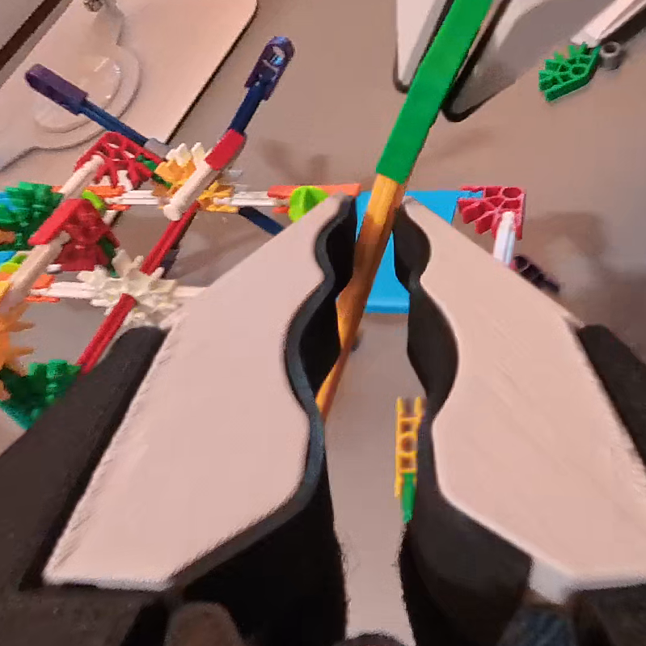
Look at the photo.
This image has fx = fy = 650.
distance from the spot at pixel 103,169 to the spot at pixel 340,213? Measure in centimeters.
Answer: Around 17 cm
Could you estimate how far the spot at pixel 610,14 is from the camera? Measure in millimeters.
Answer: Around 284 mm
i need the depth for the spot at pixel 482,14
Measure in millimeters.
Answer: Around 112 mm
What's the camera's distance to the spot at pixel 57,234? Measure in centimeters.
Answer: Around 20 cm
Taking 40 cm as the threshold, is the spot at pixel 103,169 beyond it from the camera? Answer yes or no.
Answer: No
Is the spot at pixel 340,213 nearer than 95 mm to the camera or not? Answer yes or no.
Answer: No
